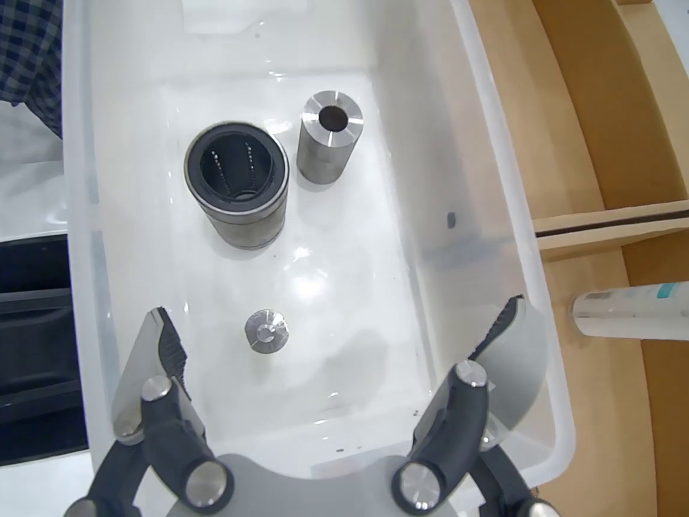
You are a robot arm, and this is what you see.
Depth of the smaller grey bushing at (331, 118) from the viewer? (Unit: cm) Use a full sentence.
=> The smaller grey bushing at (331, 118) has a depth from the camera of 17.5 cm.
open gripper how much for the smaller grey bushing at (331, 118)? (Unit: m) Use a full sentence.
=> The real-world width of the smaller grey bushing at (331, 118) is close to 0.035 m.
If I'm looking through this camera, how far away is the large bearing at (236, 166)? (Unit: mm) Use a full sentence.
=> Along the camera's viewing axis, the large bearing at (236, 166) is 170 mm out.
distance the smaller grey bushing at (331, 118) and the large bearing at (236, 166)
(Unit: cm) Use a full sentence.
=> The distance separating the smaller grey bushing at (331, 118) and the large bearing at (236, 166) is roughly 6.6 cm.
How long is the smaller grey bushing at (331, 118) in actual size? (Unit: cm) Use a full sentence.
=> The span of the smaller grey bushing at (331, 118) along its longest direction is 5.9 cm.
